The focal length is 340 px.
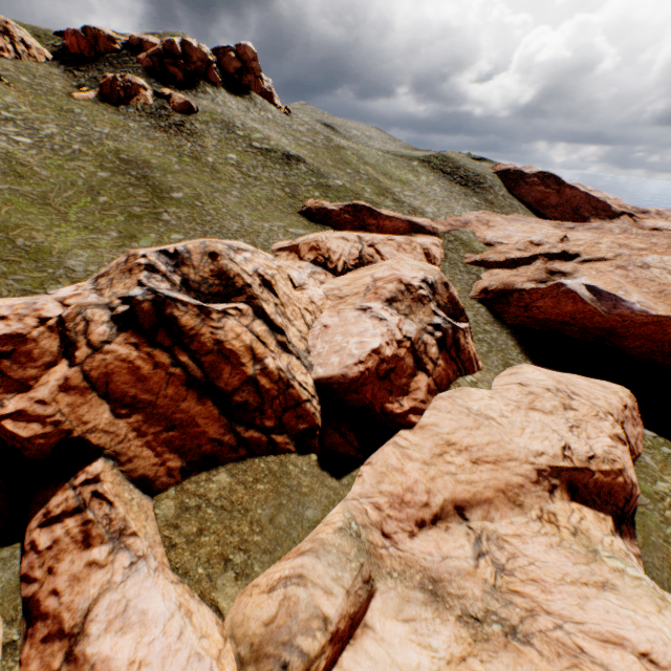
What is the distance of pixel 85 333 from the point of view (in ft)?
48.4

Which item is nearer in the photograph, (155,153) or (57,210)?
(57,210)

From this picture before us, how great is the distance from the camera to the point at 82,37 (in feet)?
161

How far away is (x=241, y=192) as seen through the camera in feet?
126

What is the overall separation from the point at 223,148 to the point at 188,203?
1692 centimetres

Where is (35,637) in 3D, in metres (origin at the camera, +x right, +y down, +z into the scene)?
(-9.63, 9.70, 10.76)

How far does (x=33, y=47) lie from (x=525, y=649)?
76.9 m

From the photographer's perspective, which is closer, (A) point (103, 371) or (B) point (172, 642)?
(B) point (172, 642)

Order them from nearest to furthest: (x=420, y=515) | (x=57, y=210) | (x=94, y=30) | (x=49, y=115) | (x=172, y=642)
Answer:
1. (x=172, y=642)
2. (x=420, y=515)
3. (x=57, y=210)
4. (x=49, y=115)
5. (x=94, y=30)

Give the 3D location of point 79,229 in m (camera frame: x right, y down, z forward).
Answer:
(-19.72, -8.19, 25.81)

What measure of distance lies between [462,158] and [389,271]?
61.2 meters

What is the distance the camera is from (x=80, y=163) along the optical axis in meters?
32.6

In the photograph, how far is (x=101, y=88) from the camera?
4494cm

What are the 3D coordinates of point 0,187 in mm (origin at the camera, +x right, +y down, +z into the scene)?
(-25819, -11435, 25859)

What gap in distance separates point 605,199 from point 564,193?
8782 mm

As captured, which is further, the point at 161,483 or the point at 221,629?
the point at 161,483

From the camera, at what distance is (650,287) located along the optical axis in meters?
34.3

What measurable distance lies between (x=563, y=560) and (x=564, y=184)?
238ft

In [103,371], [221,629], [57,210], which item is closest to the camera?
[221,629]

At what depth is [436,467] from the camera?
17.5 metres

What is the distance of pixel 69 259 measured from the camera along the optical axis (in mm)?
23094

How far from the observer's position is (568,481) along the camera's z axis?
59.7 feet

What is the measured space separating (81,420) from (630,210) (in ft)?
308
